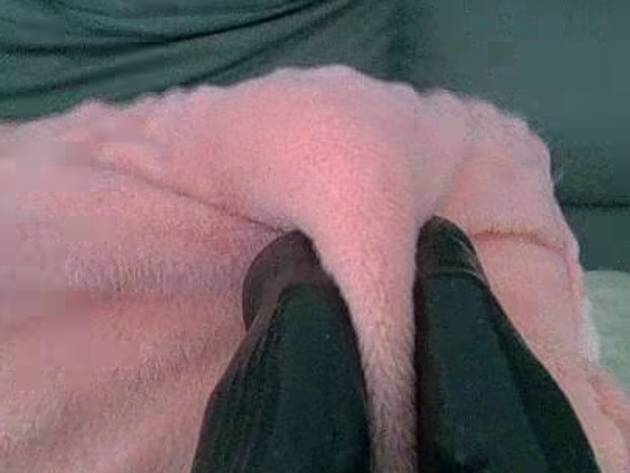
Seen from the camera, the surface at (473, 209) lies at a depth of twelve centimetres.
The depth of the surface at (378, 335) is seven centimetres.
Of the surface at (173, 369) and the surface at (296, 366), the one sitting further away is the surface at (173, 369).
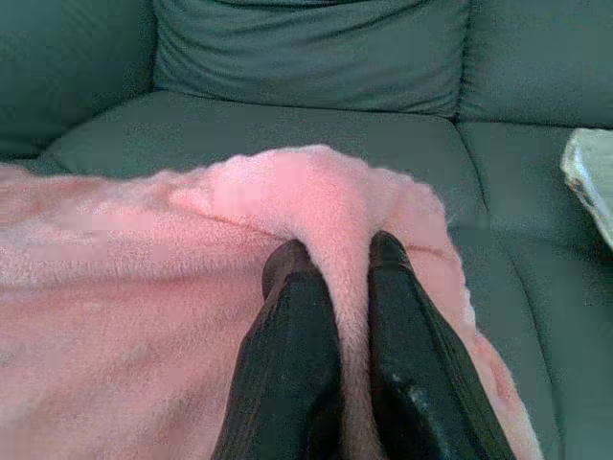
Seen from the camera, the surface at (555, 42) lies at a depth of fifty-two centimetres.
The depth of the surface at (26, 60) is forty-four centimetres.
Of the surface at (53, 296) and the surface at (544, 350), the one sitting further away is the surface at (544, 350).
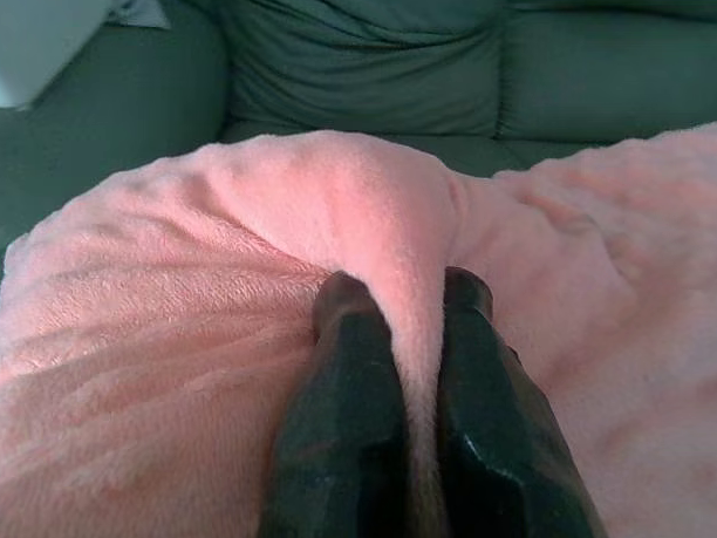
Seen from the camera, the surface at (104, 261) lies at a depth of eleven centimetres.
The depth of the surface at (238, 155) is twelve centimetres.
Of the surface at (136, 454) and the surface at (650, 152), the one sitting further away is the surface at (650, 152).
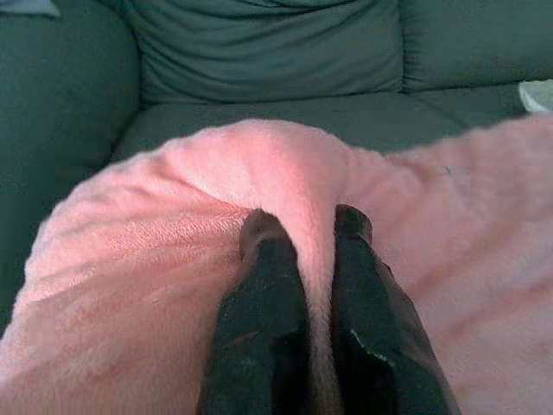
Seen from the camera, the surface at (92, 316) lies at a depth of eight centimetres.
The depth of the surface at (52, 92) is thirty-four centimetres.
Of the surface at (445, 256) and the surface at (339, 258), the one sitting further away is the surface at (445, 256).
